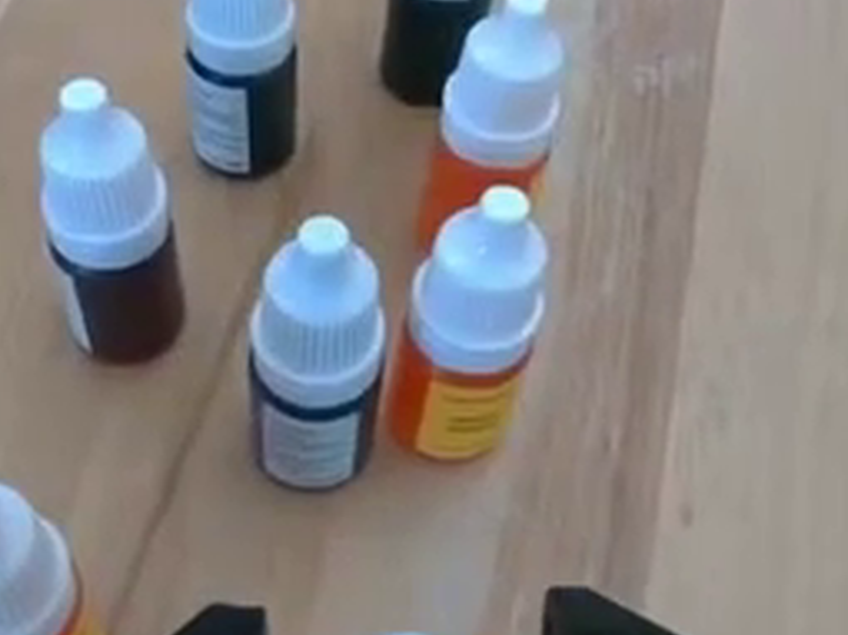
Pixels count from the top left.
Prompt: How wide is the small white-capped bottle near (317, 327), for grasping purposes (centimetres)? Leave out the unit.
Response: 1.7

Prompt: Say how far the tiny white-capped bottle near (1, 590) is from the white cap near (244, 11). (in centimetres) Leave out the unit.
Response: 10.0

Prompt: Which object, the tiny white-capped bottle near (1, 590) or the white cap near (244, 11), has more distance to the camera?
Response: white cap

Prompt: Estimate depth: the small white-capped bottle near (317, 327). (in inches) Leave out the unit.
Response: 5.2

